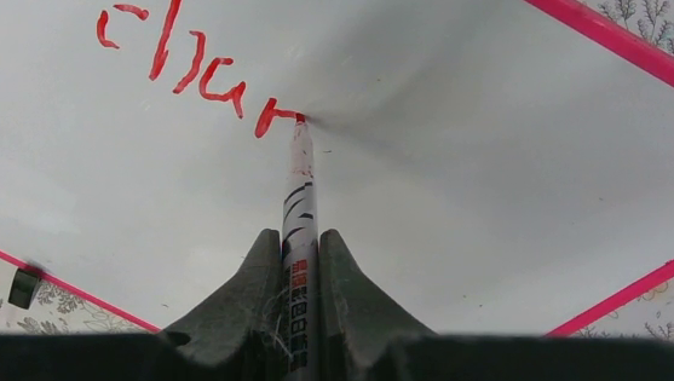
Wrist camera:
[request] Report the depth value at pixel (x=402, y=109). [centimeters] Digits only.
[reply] 17.9
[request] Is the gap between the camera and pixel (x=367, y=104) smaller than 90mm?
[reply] no
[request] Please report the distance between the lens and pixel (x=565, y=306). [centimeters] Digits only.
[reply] 22.5
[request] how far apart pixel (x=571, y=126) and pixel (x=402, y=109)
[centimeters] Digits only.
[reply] 5.4
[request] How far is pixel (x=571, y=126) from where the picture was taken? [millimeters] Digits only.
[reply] 171
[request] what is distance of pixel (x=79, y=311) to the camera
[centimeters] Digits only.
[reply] 35.1
